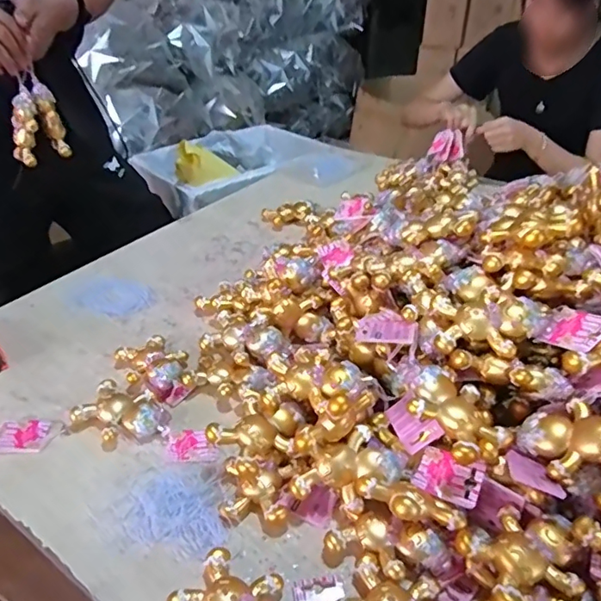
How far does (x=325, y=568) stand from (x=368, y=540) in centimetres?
5.0

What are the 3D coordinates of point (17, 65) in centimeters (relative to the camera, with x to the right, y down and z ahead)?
(-46.7, -38.2, 86.4)

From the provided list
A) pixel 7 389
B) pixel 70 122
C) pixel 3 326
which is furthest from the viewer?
pixel 70 122

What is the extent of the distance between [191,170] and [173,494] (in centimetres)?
91.4

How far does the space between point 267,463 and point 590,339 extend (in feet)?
1.118

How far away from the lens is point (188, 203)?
126.4 centimetres

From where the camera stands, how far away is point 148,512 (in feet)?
1.594

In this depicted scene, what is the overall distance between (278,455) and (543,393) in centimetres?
27.2

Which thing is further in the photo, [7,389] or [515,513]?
[7,389]

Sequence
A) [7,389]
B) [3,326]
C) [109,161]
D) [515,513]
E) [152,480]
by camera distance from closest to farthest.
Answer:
[515,513] < [152,480] < [7,389] < [3,326] < [109,161]

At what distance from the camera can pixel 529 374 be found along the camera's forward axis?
1.560 feet

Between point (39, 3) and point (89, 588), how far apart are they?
885mm

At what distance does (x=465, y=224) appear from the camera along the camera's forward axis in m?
0.608

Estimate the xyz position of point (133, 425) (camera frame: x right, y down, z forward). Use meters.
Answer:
(-0.195, 0.146, 0.566)

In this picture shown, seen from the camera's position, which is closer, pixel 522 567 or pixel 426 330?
pixel 522 567

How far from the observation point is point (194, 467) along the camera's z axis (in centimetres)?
52.9

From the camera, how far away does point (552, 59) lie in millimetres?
1201

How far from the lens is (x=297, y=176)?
1.211m

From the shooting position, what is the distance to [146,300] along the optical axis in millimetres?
815

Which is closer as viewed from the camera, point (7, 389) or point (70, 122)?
point (7, 389)

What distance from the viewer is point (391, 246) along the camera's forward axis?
0.683 metres

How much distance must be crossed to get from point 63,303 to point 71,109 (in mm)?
400

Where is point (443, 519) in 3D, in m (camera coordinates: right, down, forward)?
(0.129, 0.199, 0.439)
